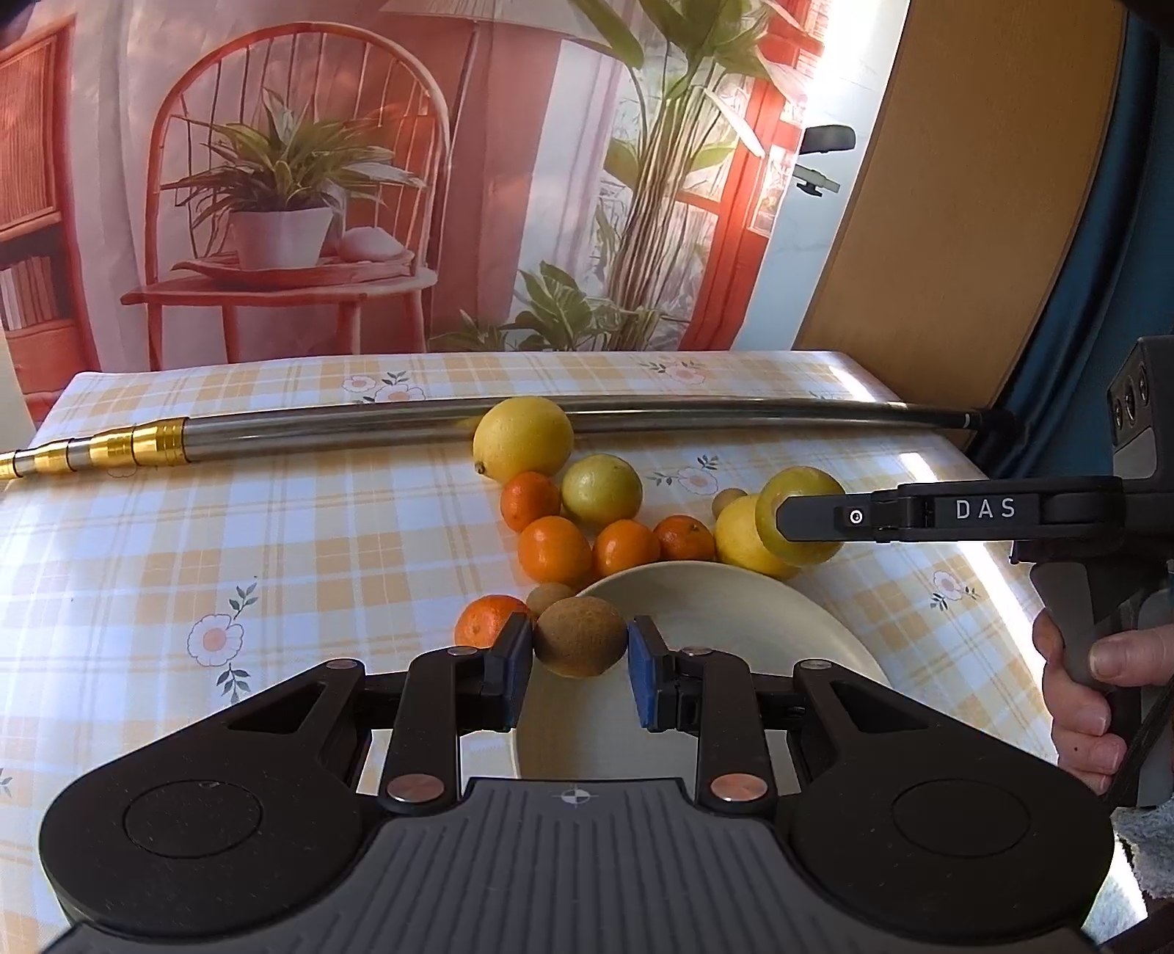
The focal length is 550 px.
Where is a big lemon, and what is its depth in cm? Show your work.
Position in the image: (523, 437)
Endpoints: (471, 447), (573, 430)
Apparent size = sqrt((573 - 471)^2 + (447 - 430)^2) = 103 px
Physical size ≈ 6.1 cm
Distance = focal length * physical size / apparent size = 550 * 6.1 / 103 = 32.6 cm
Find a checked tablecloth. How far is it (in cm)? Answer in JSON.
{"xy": [221, 529], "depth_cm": 26.6}
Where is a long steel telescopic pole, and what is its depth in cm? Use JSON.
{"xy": [456, 426], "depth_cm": 35.3}
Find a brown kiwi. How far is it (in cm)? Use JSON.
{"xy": [580, 635], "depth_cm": 14.2}
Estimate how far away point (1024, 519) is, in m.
0.12
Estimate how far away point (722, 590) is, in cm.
28.3
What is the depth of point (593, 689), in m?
0.24
